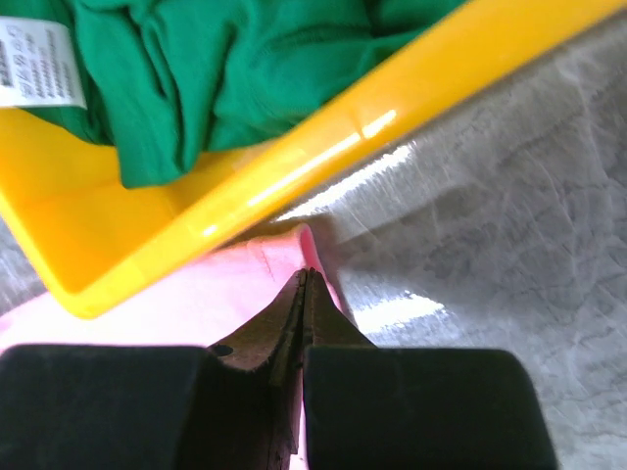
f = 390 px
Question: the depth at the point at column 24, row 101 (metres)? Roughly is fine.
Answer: 0.14 metres.

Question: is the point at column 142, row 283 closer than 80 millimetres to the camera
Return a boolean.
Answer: False

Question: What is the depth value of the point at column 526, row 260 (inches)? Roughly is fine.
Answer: 5 inches.

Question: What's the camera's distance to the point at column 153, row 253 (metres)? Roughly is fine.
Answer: 0.11 metres.

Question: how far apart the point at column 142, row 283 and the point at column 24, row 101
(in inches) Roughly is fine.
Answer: 4 inches.

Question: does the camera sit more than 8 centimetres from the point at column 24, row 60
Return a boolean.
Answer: True

